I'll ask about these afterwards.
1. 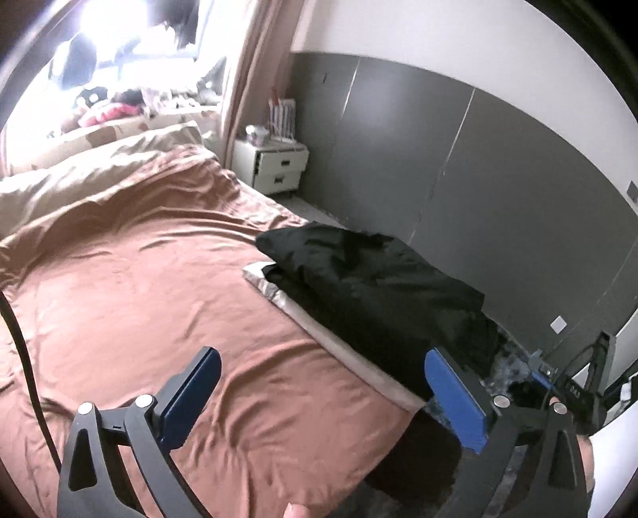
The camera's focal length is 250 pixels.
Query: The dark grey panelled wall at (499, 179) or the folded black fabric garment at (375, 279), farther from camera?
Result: The dark grey panelled wall
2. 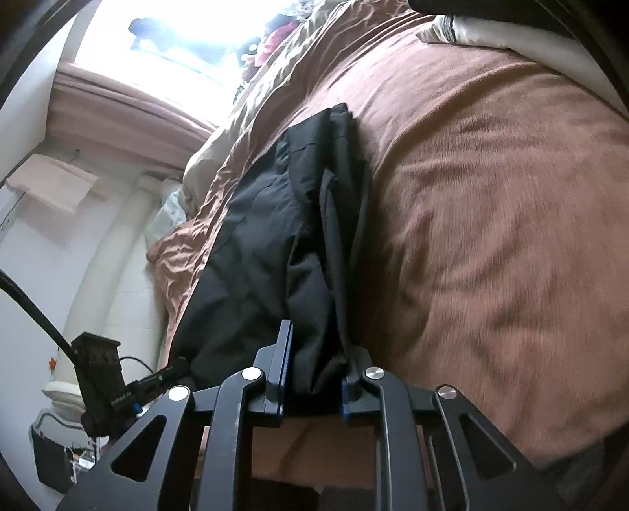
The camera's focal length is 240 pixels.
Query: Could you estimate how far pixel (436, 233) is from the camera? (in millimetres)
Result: 142 millimetres
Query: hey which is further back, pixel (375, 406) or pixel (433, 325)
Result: Pixel (433, 325)
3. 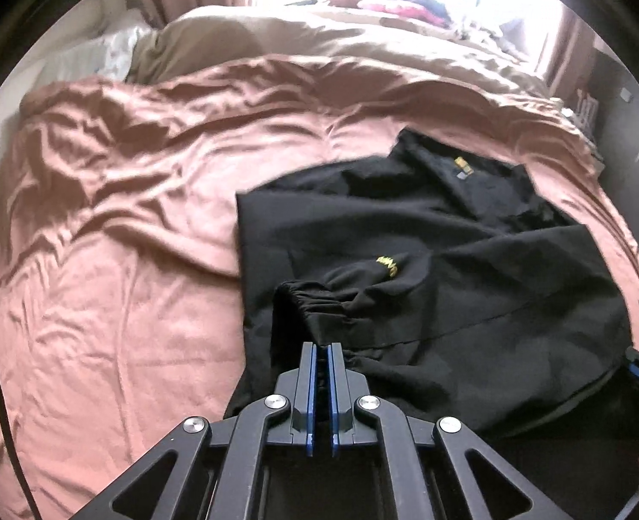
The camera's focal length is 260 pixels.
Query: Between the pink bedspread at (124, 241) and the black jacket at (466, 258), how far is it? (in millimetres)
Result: 366 millimetres
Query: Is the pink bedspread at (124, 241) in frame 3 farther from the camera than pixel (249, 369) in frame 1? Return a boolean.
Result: False
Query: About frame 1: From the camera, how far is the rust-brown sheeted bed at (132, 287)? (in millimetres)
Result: 407 millimetres
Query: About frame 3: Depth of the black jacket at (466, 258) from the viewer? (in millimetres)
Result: 211 millimetres
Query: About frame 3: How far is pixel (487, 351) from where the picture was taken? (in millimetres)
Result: 168 millimetres
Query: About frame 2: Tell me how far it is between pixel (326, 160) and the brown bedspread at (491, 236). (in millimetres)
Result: 140 millimetres
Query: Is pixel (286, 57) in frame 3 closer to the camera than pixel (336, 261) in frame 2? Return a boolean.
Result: False
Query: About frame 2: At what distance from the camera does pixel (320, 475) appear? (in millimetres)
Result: 129 millimetres
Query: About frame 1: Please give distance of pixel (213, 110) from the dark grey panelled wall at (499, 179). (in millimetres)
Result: 1741 millimetres
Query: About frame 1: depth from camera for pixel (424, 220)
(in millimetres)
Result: 1213 millimetres
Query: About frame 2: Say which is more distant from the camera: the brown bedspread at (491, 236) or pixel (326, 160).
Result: Pixel (326, 160)
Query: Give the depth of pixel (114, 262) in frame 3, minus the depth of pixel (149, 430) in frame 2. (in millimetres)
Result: 182 millimetres
